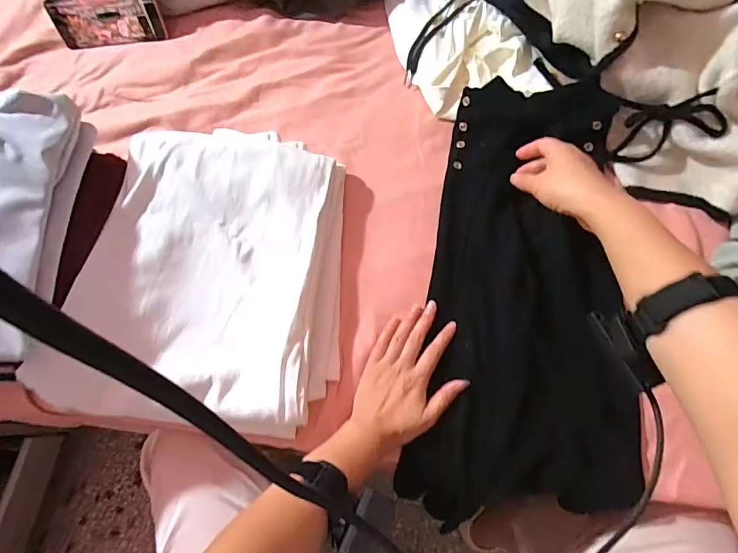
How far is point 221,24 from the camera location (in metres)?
0.713

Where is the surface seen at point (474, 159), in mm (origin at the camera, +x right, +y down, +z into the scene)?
(144, -161, 584)

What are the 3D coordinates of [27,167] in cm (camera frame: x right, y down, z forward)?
(-36.3, -11.6, 44.0)

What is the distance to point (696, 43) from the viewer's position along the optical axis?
0.514 meters

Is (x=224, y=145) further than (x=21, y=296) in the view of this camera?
Yes

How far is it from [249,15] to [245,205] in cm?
40.5

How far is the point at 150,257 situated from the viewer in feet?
1.629

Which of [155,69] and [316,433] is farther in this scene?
[155,69]

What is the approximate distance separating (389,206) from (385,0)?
0.388 m

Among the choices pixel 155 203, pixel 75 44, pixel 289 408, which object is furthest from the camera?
pixel 75 44

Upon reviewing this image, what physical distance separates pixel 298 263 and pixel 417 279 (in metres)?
0.152

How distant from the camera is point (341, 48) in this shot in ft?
2.231

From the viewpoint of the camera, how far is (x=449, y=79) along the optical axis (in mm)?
613

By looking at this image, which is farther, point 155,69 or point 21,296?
point 155,69

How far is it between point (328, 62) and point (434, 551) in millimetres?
959

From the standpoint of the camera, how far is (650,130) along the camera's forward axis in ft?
1.884

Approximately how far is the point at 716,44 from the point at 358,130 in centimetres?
44.5

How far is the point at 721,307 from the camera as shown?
0.913 feet

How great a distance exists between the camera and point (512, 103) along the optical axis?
0.596m

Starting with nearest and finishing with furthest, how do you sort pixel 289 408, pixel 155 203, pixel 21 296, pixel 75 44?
pixel 21 296
pixel 289 408
pixel 155 203
pixel 75 44

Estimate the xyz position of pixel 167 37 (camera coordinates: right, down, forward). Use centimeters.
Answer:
(-34.6, -41.0, 71.1)

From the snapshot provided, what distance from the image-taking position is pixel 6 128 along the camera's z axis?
17.28 inches

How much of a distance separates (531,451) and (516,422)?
3.3 cm
